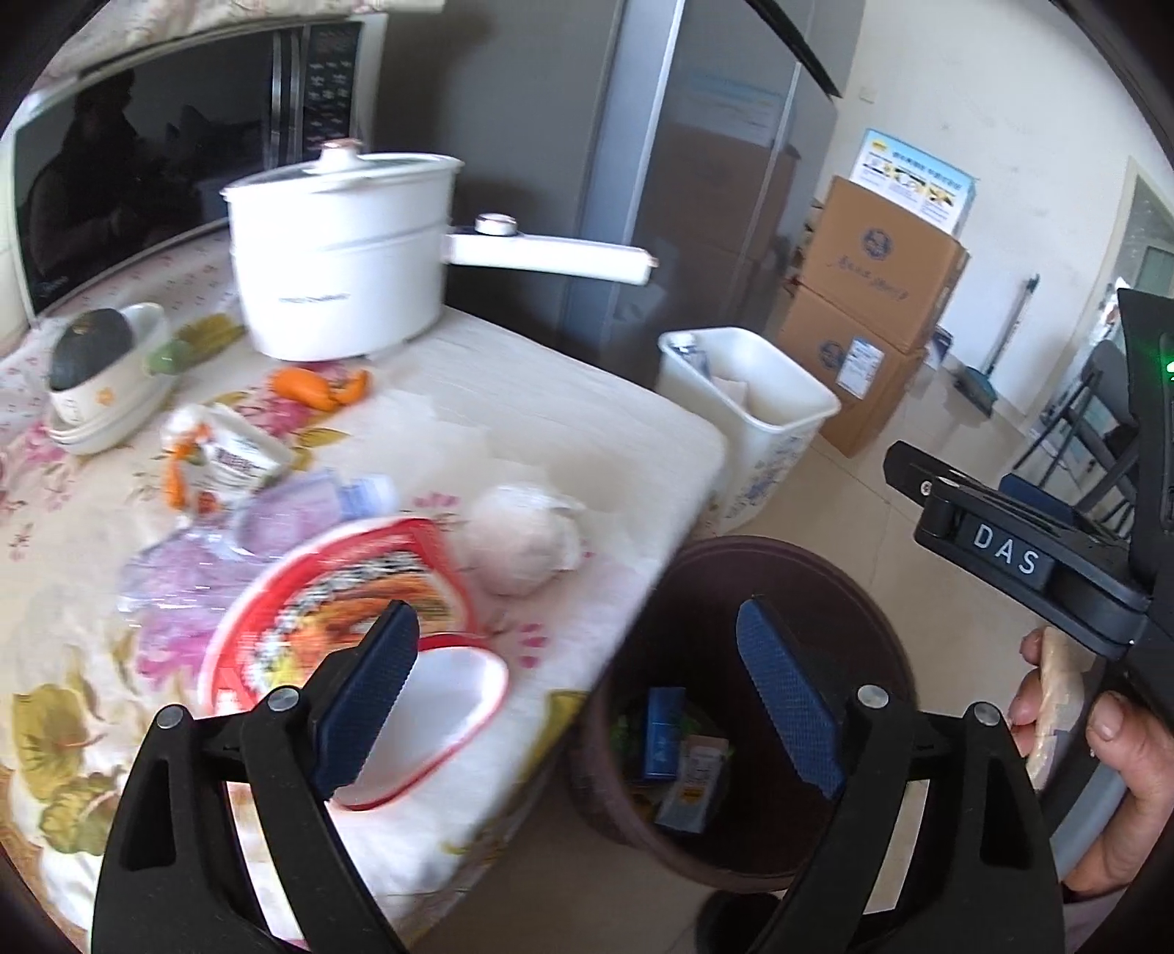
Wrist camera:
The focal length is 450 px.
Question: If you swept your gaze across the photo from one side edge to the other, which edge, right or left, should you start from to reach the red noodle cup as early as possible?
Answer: left

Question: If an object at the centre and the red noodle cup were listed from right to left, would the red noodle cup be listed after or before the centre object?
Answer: after

